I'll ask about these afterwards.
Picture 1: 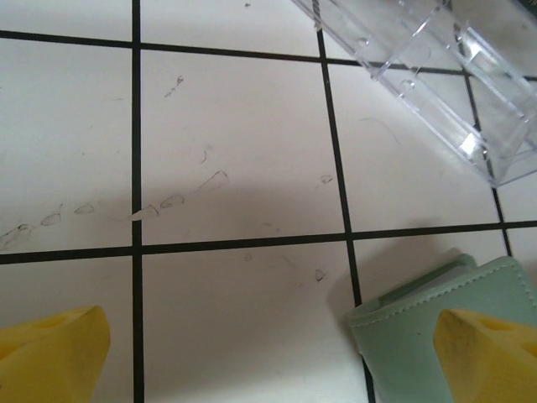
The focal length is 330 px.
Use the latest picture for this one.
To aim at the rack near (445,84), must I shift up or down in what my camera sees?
up
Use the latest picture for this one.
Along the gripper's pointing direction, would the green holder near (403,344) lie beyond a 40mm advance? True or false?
False
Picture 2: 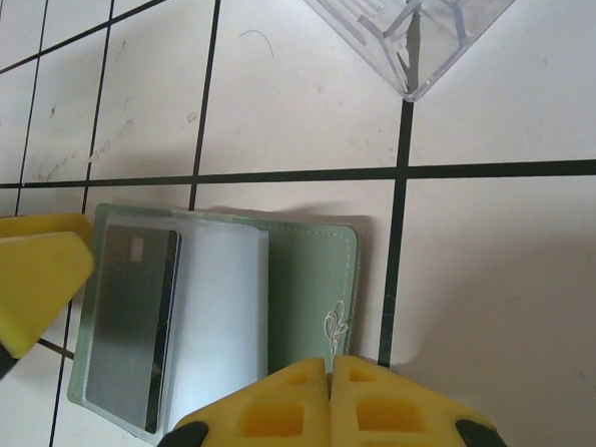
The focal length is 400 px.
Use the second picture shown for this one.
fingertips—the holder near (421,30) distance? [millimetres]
109
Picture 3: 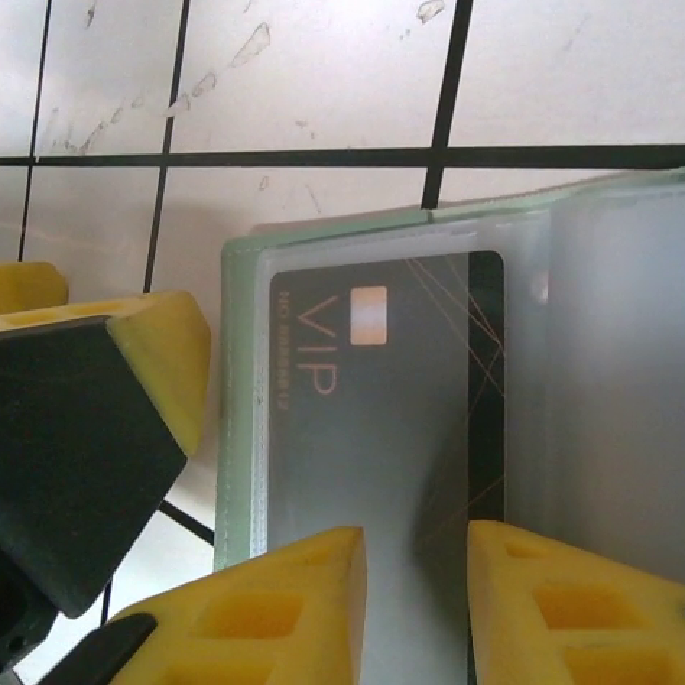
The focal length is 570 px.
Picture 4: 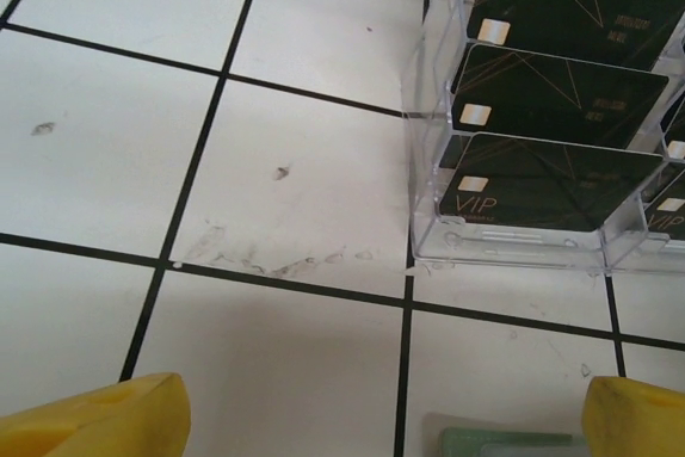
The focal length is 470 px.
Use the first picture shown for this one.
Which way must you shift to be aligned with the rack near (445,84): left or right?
right
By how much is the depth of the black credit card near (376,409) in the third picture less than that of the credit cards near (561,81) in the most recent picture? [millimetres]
67
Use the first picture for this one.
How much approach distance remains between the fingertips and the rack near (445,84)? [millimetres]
150
